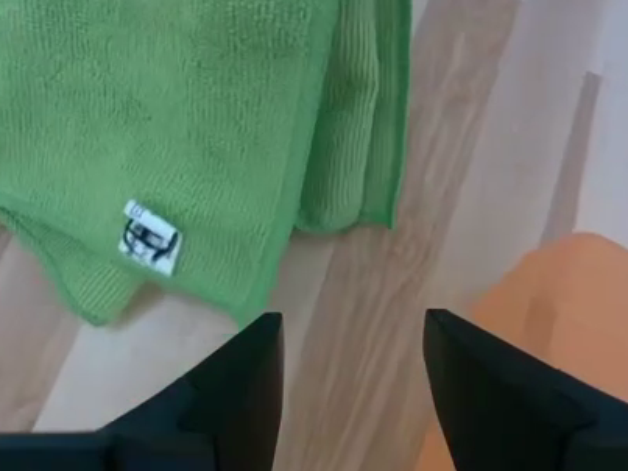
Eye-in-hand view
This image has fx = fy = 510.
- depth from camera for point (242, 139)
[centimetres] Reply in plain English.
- It's 16.6cm away.
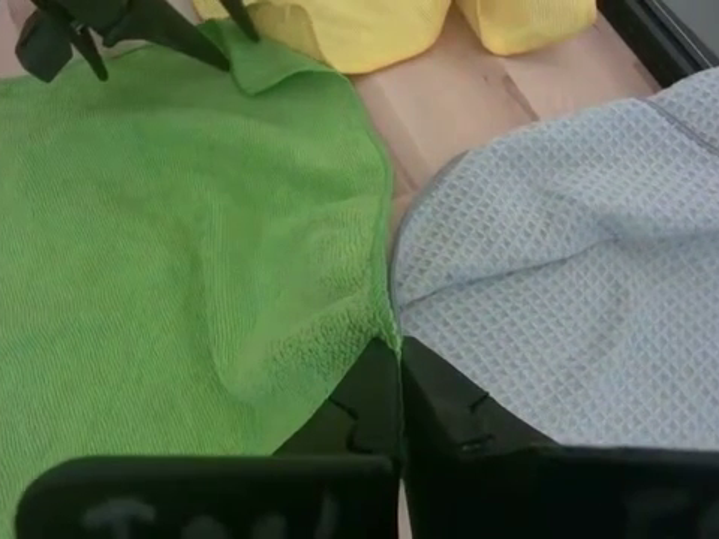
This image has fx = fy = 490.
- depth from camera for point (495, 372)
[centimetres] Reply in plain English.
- It's 27.1cm away.
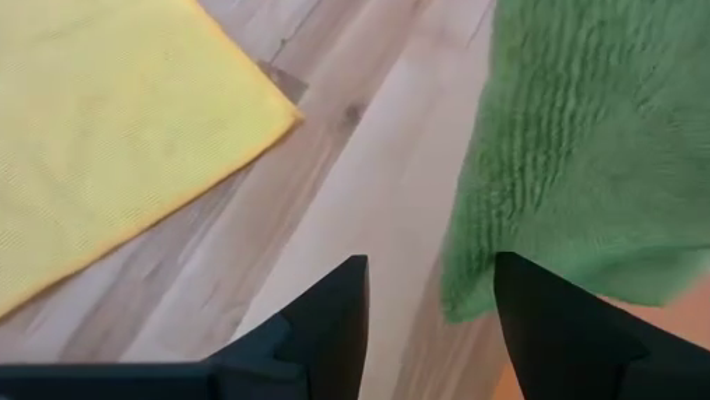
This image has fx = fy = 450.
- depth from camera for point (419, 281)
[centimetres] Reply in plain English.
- It's 28.5cm away.
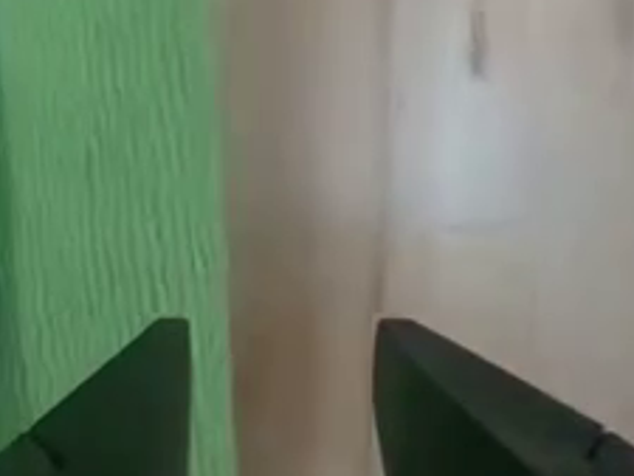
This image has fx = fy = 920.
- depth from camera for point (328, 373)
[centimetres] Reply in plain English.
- It's 16.1cm away.
